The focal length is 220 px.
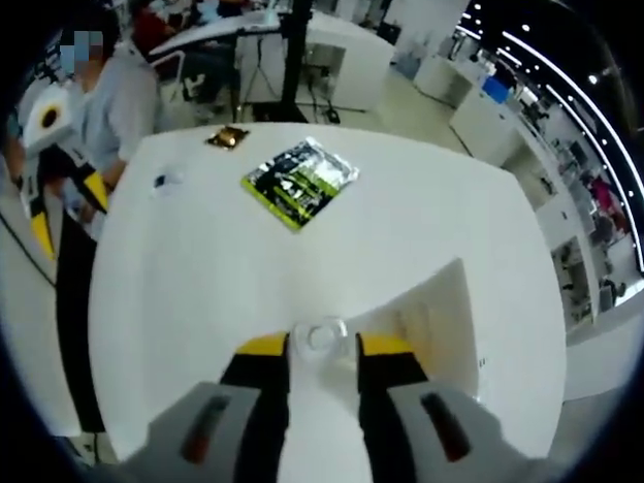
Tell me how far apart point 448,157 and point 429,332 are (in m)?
0.517

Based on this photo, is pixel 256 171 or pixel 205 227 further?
pixel 256 171

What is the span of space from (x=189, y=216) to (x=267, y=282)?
14.2cm

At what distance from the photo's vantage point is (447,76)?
2.108 m

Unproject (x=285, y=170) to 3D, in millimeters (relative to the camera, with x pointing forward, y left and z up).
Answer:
(311, 55, 106)

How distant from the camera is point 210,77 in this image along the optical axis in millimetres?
1000

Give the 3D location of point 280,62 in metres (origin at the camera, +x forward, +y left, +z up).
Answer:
(1.225, 0.327, 1.384)

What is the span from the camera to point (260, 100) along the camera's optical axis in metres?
1.515

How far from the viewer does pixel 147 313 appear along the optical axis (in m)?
0.187

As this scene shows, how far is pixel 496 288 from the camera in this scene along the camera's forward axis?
308 millimetres

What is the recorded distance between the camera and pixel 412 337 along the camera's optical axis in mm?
94

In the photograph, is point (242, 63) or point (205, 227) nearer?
point (205, 227)

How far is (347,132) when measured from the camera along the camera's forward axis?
0.391 metres

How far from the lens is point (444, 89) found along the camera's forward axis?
232.4 cm

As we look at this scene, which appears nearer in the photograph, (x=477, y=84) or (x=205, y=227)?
(x=205, y=227)

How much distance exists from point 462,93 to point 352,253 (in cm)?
381.3

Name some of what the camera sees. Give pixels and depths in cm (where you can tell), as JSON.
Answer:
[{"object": "white bottle", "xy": [322, 335]}, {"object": "person", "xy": [90, 106]}, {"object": "tall white carton", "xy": [438, 321], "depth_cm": 8.1}]

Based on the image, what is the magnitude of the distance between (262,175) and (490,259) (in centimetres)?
44.4
